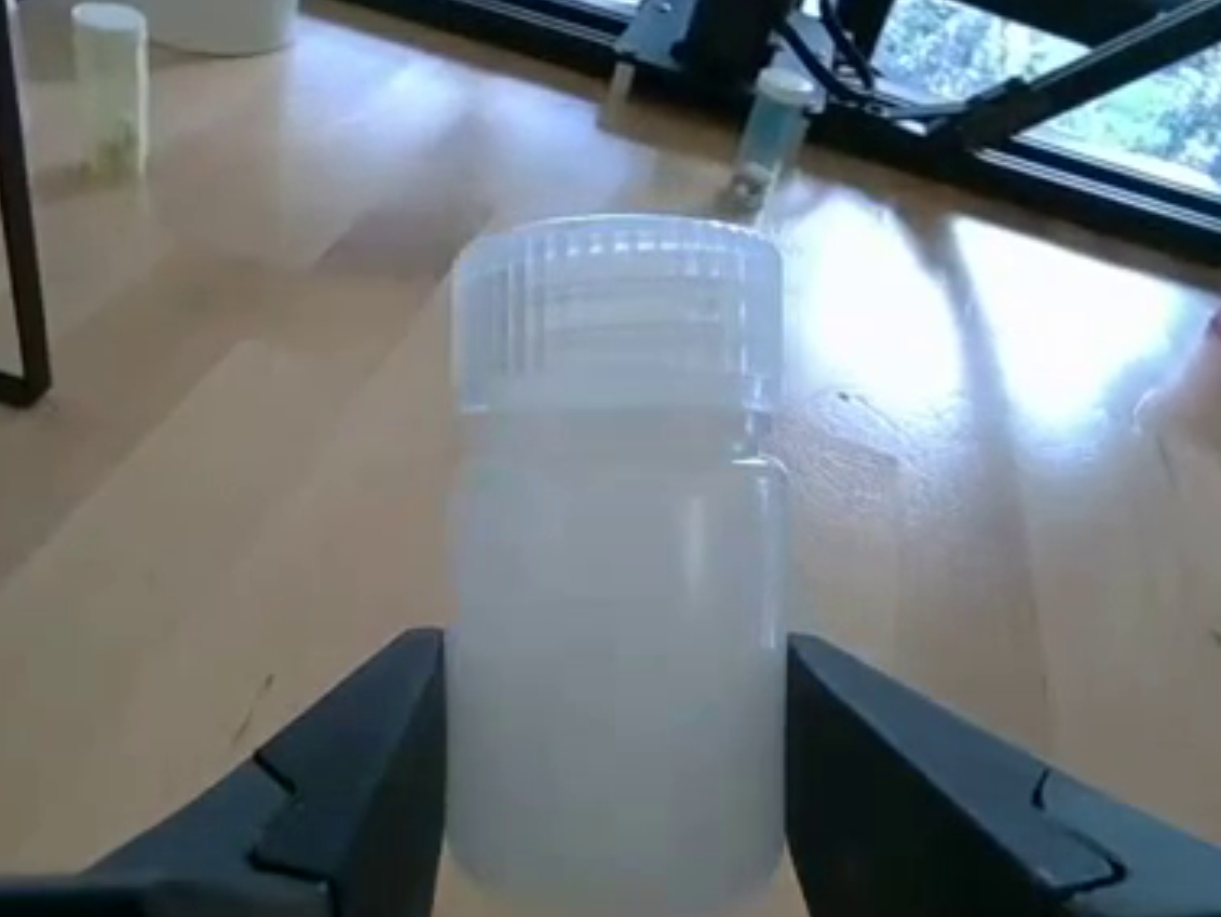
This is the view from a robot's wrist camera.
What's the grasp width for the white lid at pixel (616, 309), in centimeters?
Somewhere near 1.6cm.

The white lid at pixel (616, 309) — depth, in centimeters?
Approximately 8.8cm.

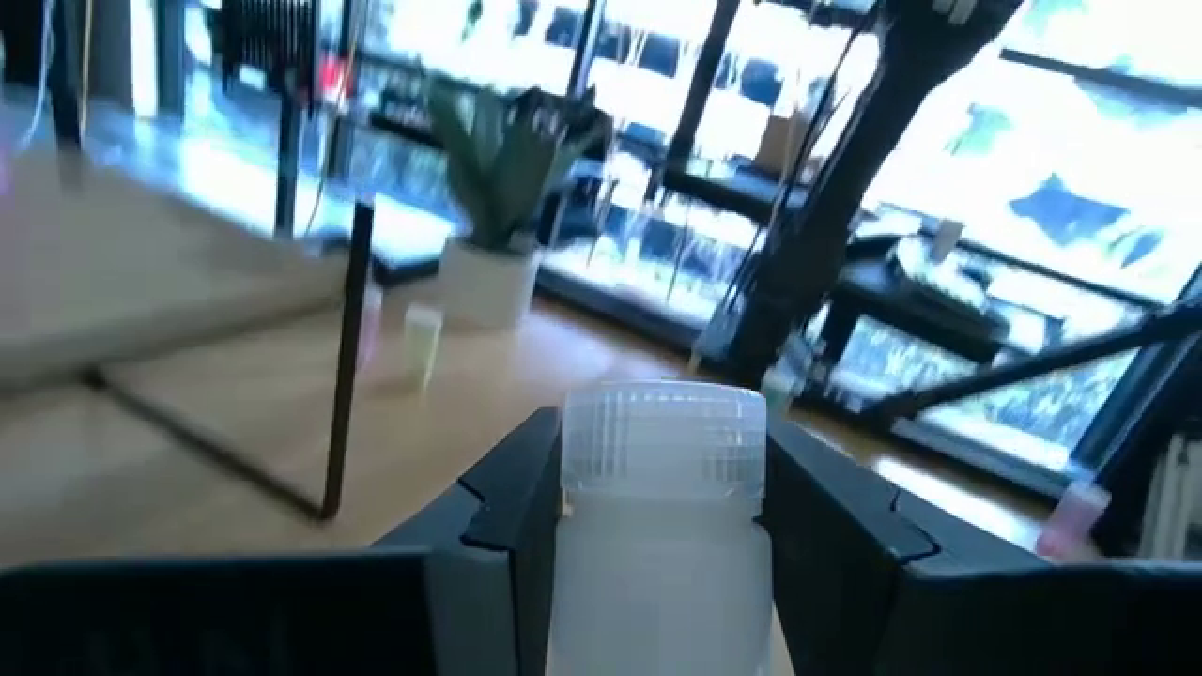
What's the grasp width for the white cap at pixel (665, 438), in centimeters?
Somewhere near 1.6cm.

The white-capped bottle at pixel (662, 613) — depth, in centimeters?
Approximately 8.0cm.

